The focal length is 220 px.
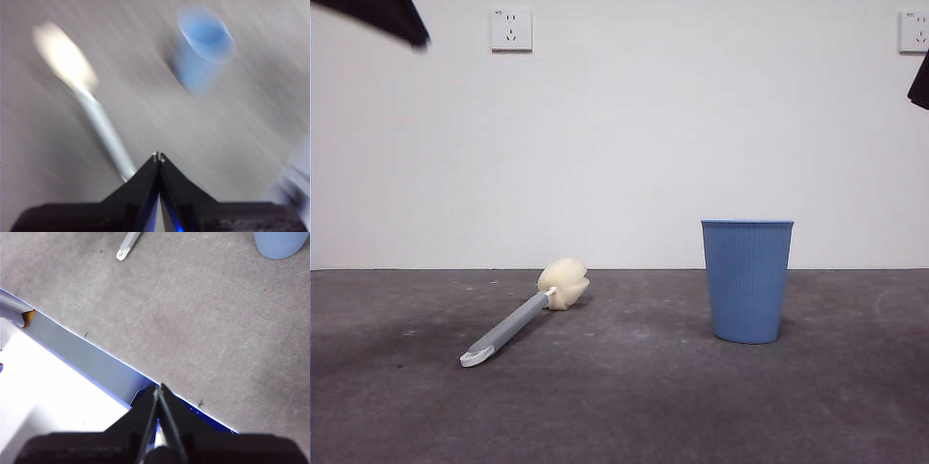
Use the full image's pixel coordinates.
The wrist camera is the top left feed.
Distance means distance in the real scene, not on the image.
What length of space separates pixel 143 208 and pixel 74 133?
1.067 feet

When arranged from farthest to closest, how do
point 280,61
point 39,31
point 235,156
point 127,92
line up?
point 280,61
point 39,31
point 127,92
point 235,156

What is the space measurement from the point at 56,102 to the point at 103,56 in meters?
0.144

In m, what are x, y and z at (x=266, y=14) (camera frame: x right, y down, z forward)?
(0.306, -0.289, 0.627)

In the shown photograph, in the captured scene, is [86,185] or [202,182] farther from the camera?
[202,182]

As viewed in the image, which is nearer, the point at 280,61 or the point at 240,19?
the point at 280,61

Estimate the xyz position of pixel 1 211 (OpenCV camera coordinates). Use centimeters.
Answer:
(-21.8, 13.2, 30.4)

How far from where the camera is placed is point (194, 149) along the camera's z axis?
385 mm

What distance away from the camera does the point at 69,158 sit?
352 millimetres

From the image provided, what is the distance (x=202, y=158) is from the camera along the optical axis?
1.246 ft

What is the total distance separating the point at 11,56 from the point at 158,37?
1.028 ft

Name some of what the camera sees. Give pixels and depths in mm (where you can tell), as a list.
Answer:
- brush [99, 125]: 367 mm
- cup [203, 48]

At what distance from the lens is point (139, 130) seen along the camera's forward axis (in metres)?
0.390

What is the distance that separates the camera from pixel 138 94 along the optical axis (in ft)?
1.412

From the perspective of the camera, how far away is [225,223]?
52 millimetres

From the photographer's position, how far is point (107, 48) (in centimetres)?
49.0

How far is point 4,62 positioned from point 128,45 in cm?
25.1

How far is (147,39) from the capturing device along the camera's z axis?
1.701 feet
